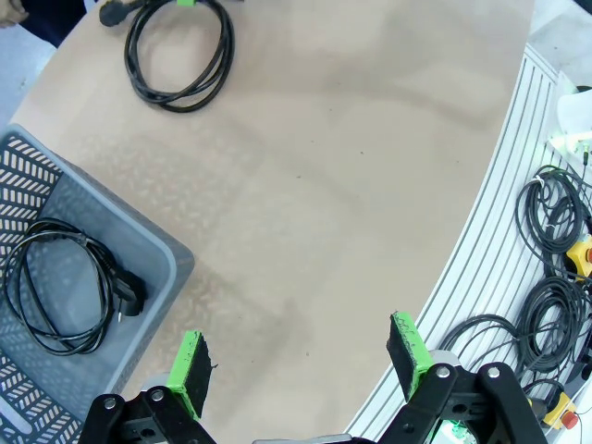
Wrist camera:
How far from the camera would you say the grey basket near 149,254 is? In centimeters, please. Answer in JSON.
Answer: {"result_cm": 34}
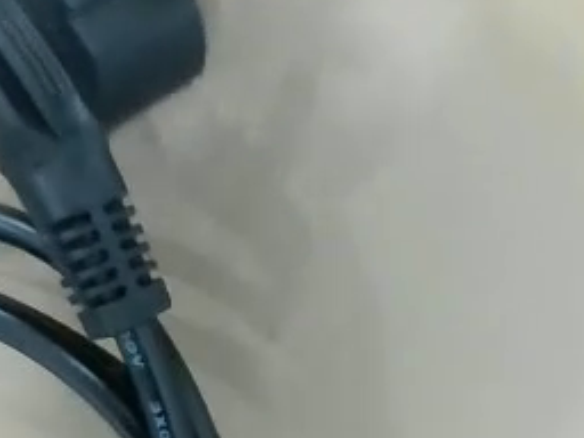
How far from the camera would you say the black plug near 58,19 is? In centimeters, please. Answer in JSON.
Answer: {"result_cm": 12}
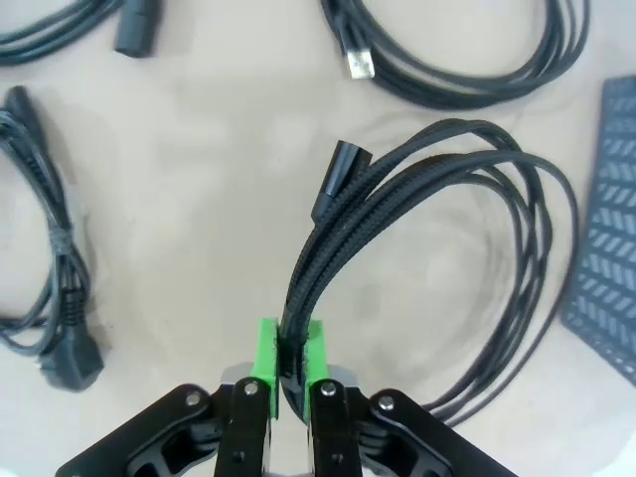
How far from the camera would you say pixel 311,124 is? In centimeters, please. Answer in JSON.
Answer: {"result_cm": 17}
